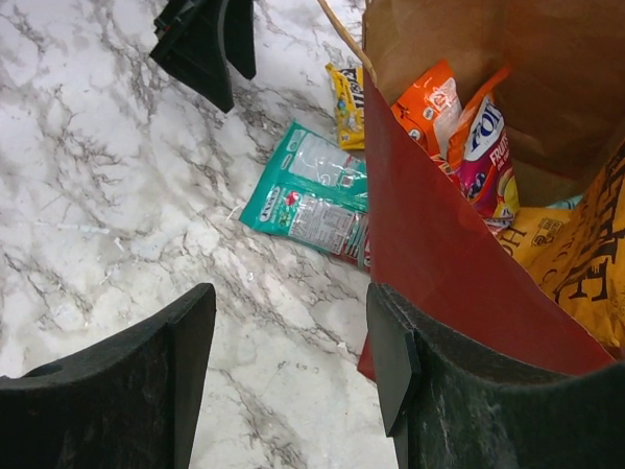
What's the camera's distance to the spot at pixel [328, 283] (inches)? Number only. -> 17.7
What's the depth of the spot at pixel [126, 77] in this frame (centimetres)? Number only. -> 53.8
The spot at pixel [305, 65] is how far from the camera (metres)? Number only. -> 0.546
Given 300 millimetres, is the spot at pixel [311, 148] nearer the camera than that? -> No
